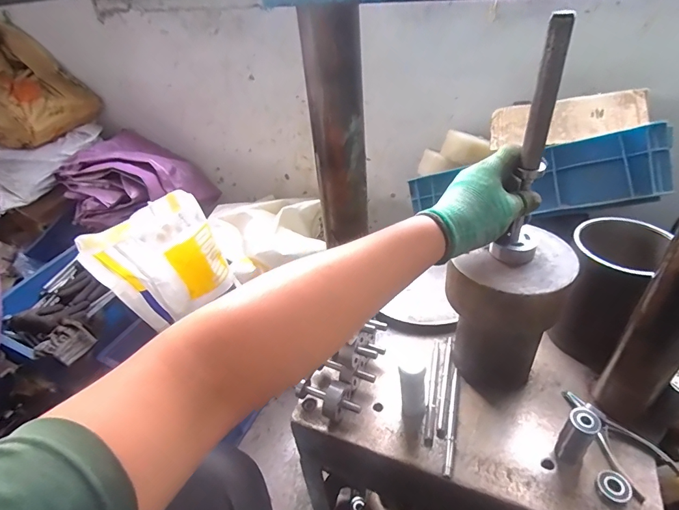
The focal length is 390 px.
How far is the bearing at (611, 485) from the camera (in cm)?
46.5
